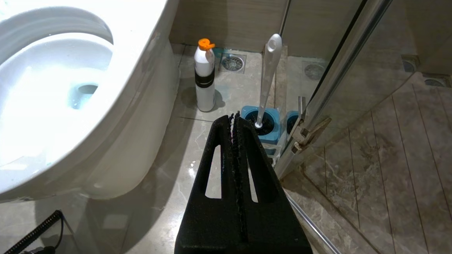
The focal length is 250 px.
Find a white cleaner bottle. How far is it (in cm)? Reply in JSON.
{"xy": [203, 54], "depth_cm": 68.0}
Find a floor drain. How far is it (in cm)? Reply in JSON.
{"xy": [313, 70], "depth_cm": 95.9}
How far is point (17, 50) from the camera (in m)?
0.550
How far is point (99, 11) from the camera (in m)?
0.509
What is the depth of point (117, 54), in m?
0.453
